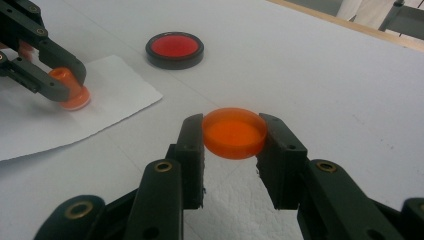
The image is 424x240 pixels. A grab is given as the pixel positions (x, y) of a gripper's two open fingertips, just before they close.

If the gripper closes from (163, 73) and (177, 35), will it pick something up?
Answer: Yes

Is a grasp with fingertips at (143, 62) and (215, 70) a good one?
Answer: No

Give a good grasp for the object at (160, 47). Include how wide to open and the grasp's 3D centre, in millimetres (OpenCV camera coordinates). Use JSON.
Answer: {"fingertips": [[137, 53], [211, 51]], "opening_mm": 89, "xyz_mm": [-44, -81, 264]}

